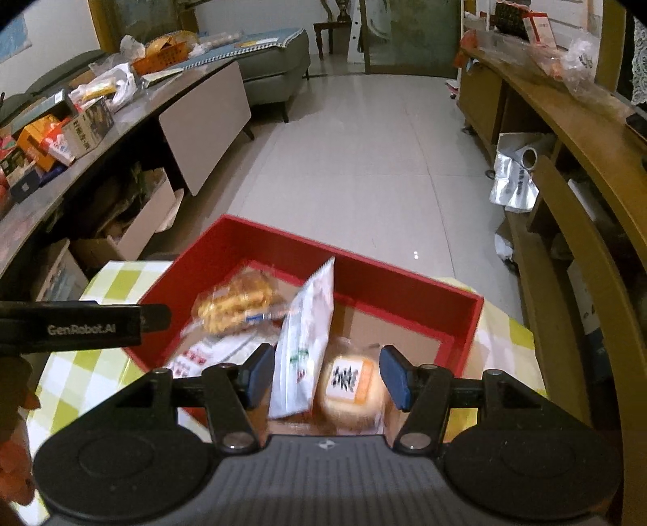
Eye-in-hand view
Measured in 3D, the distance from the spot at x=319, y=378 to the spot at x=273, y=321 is 3.1 in.
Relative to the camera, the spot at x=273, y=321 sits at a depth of 10.7 in.
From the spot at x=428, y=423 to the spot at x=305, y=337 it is 6.9 in.
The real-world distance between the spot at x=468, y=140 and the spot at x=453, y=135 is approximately 2.6 in.
